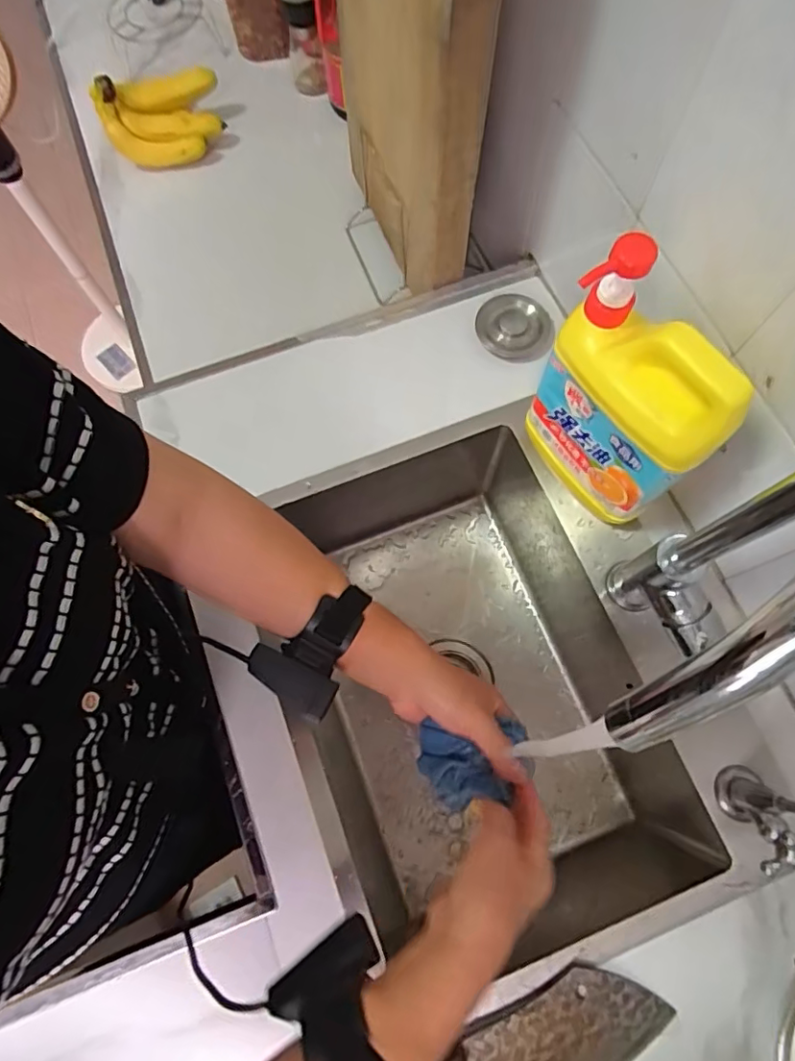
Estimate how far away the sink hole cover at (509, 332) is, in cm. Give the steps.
Edge pixels: (474, 329), (554, 329)
True size ≈ 9.1 cm
Size in the image = 554 − 474 = 80 px
Focal length ≈ 550 px
Distance = focal length × true size ÷ size in the image = 550 × 9.1 ÷ 80 = 62.6 cm
